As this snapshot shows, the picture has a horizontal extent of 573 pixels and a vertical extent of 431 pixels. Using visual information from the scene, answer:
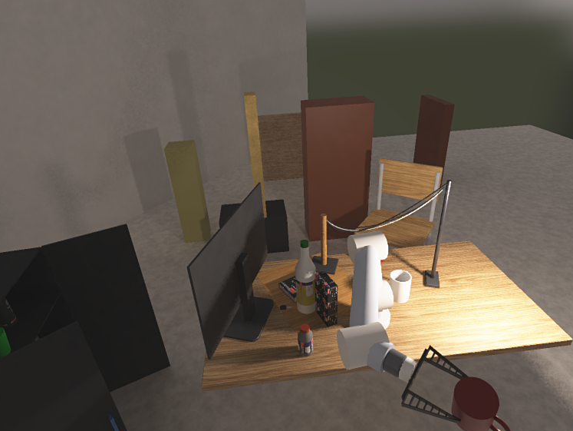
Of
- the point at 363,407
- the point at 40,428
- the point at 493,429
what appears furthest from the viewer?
the point at 363,407

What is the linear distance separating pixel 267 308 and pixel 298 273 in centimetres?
21.4

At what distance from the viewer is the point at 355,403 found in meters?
1.799

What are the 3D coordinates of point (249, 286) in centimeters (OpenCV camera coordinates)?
(-13.3, 25.7, 128.4)

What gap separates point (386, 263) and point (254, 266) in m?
0.620

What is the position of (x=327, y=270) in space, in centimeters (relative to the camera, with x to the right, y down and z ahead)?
(17.9, 24.6, 156.3)

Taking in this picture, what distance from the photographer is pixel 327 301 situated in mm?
1234

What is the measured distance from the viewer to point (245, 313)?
51.59 inches

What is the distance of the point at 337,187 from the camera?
9.663 ft

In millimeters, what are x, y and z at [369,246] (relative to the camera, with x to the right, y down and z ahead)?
(279, 105, 1194)

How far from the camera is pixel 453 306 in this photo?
4.418 feet

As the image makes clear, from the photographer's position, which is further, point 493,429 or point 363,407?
point 363,407

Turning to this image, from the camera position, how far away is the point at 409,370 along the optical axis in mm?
833

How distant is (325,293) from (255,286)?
39.2 cm

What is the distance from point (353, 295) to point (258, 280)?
0.601 m

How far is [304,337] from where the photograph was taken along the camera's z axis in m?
1.148

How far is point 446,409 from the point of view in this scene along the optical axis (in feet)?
5.719

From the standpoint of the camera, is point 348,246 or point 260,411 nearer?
point 348,246

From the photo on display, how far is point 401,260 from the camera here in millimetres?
1627

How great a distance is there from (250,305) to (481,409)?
2.606 feet

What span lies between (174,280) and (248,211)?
1745mm

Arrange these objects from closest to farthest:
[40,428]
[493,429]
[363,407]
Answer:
1. [493,429]
2. [40,428]
3. [363,407]
